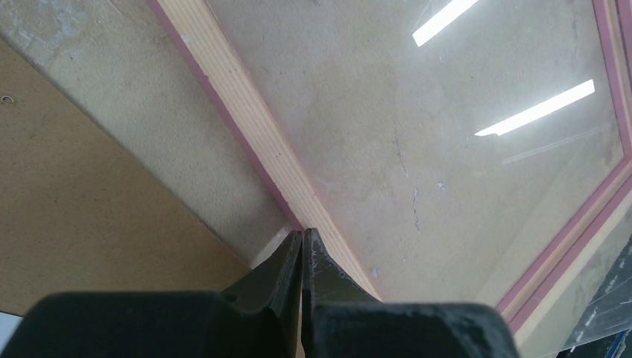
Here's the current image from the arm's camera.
What's farther from the viewpoint: point x=458, y=125 or point x=557, y=173? -> Point x=557, y=173
How far into the scene is point x=478, y=240, counting from the camera? -> Approx. 233 mm
Give an estimate of the distance between point x=557, y=173 and point x=387, y=152. -> Approx. 179 mm
By how much does the camera's distance to point x=387, y=152 exceed its distance to point x=181, y=76? -> Approx. 52 mm
Find the distance between point x=458, y=125 and point x=478, y=240. -> Approx. 86 mm
Between point x=499, y=81 and point x=582, y=50, how far is it? -> Approx. 108 mm
Identify whichever of point x=582, y=50 and point x=499, y=81 lies farther from the camera. -> Point x=582, y=50
